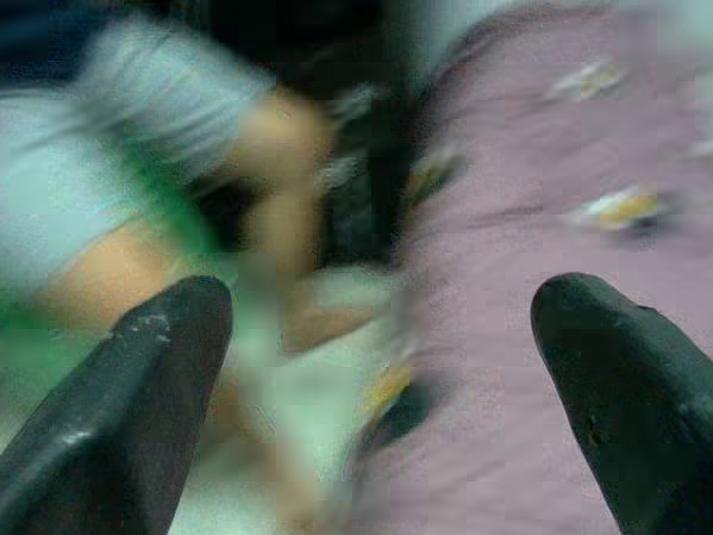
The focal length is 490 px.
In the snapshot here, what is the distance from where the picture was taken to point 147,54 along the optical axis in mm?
690

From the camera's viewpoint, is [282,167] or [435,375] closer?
[435,375]

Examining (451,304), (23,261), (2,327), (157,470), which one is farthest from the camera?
(2,327)

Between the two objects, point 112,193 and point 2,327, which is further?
point 2,327

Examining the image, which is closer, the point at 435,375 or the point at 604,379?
the point at 604,379

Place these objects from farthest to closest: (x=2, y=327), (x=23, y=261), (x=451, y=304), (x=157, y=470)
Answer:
(x=2, y=327)
(x=451, y=304)
(x=23, y=261)
(x=157, y=470)

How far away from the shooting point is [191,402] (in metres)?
0.079

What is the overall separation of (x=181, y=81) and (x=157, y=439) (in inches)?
30.11

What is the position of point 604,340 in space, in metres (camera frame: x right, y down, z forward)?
(0.040, 0.012, 0.078)

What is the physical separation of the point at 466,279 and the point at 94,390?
24.88 inches

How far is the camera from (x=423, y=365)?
1.882 ft

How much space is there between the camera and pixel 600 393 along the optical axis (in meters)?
0.079

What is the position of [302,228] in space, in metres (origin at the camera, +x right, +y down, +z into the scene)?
(-0.104, -0.075, 0.930)

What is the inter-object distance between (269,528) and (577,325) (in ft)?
2.883

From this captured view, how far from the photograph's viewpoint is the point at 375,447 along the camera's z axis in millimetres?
541

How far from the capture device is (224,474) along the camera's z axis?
885 millimetres

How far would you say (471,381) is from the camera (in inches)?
20.70

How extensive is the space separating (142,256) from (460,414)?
37.2cm

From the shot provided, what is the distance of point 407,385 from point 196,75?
55.7cm

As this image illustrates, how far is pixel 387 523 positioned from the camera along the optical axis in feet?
1.440

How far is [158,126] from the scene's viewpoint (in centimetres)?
74.7

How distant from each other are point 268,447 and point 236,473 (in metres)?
0.139

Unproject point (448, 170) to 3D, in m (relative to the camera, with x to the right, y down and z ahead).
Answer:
(0.175, -0.185, 0.934)
